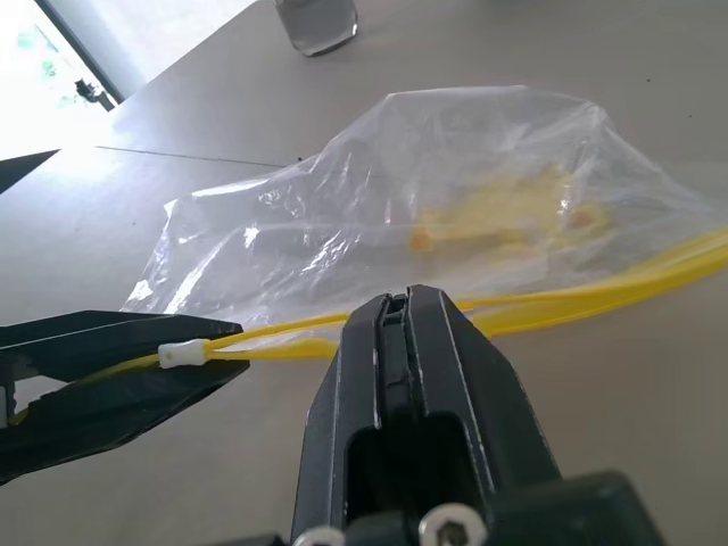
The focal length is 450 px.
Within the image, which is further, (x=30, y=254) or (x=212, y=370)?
(x=30, y=254)

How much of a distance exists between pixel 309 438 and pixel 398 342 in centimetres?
2.1

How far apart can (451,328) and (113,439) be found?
0.314 ft

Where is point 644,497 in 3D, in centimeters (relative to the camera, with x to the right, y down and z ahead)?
(7.1, 5.6, 11.0)

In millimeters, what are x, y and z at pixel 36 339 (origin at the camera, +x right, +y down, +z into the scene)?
(-84, 17, 116)

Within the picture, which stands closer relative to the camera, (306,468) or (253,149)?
(306,468)

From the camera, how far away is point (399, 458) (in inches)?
2.39

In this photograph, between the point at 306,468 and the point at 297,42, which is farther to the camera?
the point at 297,42

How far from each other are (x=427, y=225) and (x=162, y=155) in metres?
0.33

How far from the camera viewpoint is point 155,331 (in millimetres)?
124

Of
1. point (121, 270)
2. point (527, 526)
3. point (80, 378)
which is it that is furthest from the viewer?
point (121, 270)

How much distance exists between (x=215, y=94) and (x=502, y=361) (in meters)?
0.45

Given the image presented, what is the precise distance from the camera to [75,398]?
114mm

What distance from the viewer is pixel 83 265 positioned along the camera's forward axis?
12.70 inches

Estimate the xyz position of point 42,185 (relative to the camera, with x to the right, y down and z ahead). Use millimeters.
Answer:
(-328, -91, 461)

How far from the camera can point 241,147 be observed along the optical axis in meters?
0.36

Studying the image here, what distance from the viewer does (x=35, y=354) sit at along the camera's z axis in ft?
0.37

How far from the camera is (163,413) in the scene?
119mm

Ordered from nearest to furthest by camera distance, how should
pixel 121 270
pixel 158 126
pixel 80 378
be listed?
pixel 80 378 → pixel 121 270 → pixel 158 126

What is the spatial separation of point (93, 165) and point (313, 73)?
0.24 metres

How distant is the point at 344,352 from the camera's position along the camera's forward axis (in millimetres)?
72

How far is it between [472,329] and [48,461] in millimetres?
111

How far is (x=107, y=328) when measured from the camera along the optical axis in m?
0.12
